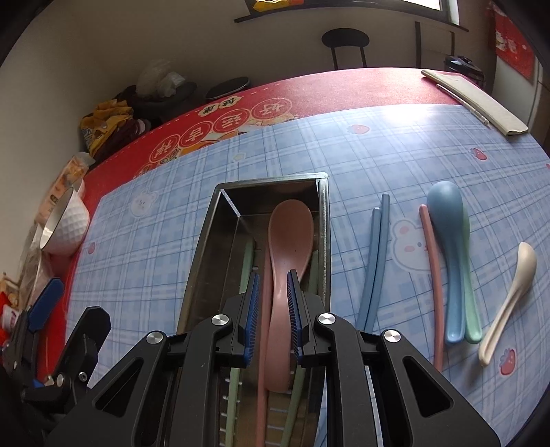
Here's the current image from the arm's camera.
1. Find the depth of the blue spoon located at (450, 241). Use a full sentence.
The depth of the blue spoon located at (450, 241) is 12.5 centimeters.
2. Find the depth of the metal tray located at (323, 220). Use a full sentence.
The camera is separated from the metal tray located at (323, 220) by 13.5 centimeters.
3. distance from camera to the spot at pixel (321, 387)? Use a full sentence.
The spot at pixel (321, 387) lies at roughly 8.4 centimeters from the camera.
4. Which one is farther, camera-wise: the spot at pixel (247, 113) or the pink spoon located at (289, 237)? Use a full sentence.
In terms of distance to the camera, between the spot at pixel (247, 113) and the pink spoon located at (289, 237) the larger belongs to the spot at pixel (247, 113).
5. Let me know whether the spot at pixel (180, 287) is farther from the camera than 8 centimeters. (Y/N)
Y.
